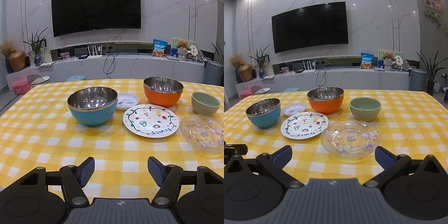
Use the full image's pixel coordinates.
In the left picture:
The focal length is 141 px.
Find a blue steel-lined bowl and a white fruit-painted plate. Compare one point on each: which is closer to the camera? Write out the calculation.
Blue steel-lined bowl: at (92, 108), depth ≈ 28.6 cm
White fruit-painted plate: at (150, 120), depth ≈ 35.0 cm
Depths: 28.6 < 35.0
Closer to the camera: blue steel-lined bowl
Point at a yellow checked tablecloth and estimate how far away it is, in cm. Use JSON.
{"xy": [44, 136], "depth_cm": 32.0}
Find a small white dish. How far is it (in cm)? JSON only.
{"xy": [128, 100], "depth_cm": 44.3}
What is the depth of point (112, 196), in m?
0.202
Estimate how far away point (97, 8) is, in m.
1.272
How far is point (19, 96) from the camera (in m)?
1.566
